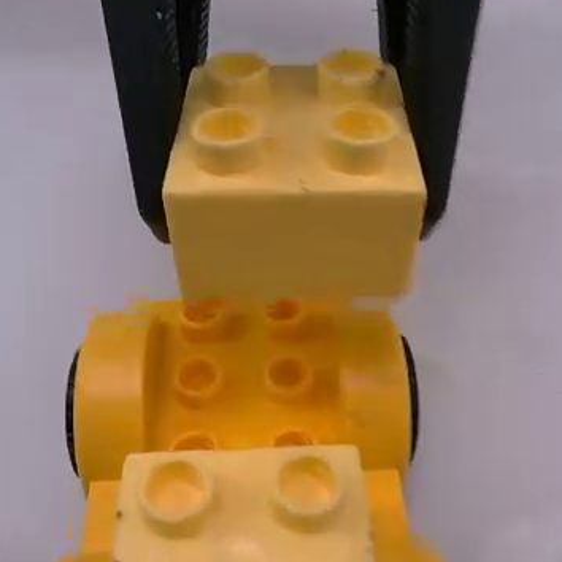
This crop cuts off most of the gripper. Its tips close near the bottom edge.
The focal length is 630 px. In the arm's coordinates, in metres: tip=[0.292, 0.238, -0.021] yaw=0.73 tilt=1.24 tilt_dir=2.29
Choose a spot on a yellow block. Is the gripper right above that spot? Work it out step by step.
Yellow block: pixel (284, 373)
Going straight down, the gripper lands at: (282, 546)
Offset right in the picture ≈ 0.001 m
Offset up in the picture ≈ 0.030 m
Picture right, in the arm's axes = (cos(yaw), sin(yaw)) = (cos(0.73), sin(0.73)) = (0.745, 0.667)
Picture up, in the arm's axes = (-sin(yaw), cos(yaw)) = (-0.667, 0.745)
Move = offset right * picture right + offset up * picture up = 0.001 * (0.745, 0.667) + 0.030 * (-0.667, 0.745) = (-0.019, 0.023) m
Goal = tip + move = (0.292, 0.238) + (-0.019, 0.023) = (0.273, 0.261) m
Distance to move = sqrt((-0.019)^2 + 0.023^2) = 0.030 m
Lined up (within 0.02 m)? 0.030 >= 0.02, so no
